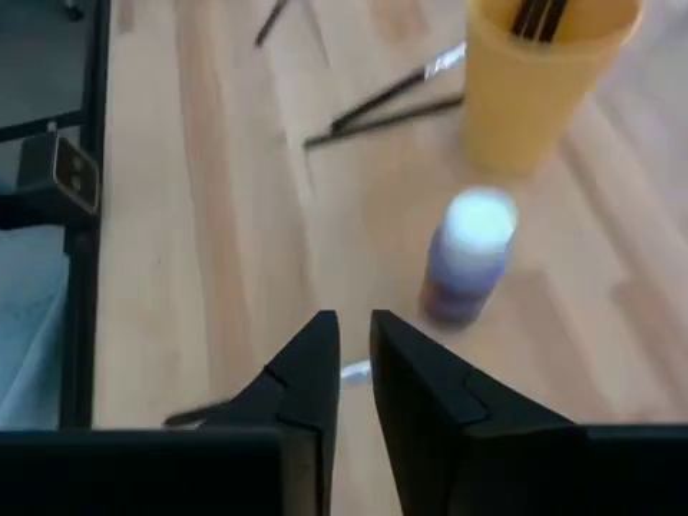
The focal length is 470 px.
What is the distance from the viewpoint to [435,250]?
8.17 inches

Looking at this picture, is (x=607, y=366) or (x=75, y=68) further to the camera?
(x=75, y=68)

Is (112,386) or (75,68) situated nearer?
(112,386)

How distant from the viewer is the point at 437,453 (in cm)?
6.8

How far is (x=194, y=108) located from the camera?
0.366 m

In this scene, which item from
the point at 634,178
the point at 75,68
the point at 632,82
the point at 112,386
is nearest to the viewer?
the point at 112,386

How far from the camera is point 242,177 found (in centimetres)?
33.3

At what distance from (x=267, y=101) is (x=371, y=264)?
0.536 feet

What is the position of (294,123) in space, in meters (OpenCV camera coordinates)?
(-0.038, -0.102, 0.350)

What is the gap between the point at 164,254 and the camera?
0.310 meters

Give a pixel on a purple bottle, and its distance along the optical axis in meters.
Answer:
(466, 258), 0.189 meters

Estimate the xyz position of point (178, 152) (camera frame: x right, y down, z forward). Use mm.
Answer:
(-126, -80, 347)

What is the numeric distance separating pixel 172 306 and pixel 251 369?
2.69 inches

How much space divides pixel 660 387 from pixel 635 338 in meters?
0.027

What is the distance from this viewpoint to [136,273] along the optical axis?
305mm

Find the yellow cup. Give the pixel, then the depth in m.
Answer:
(536, 79), 0.236 m

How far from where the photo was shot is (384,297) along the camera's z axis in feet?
0.938

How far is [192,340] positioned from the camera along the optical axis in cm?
28.2

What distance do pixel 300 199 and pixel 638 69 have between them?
0.264 m
